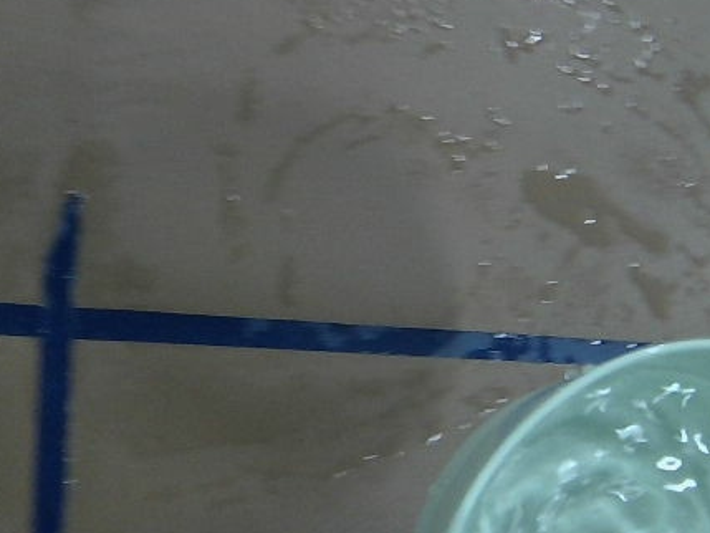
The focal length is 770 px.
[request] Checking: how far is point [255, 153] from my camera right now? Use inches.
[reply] It's about 10.4 inches away.
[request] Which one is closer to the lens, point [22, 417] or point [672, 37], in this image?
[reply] Point [22, 417] is nearer.
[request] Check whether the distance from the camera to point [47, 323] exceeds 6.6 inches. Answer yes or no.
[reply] yes
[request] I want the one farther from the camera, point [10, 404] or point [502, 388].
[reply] Point [502, 388] is farther.
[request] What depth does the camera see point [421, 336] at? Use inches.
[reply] About 10.9 inches.
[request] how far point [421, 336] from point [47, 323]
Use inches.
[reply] Estimated: 4.9 inches.
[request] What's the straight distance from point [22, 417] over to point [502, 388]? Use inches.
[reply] 6.4 inches
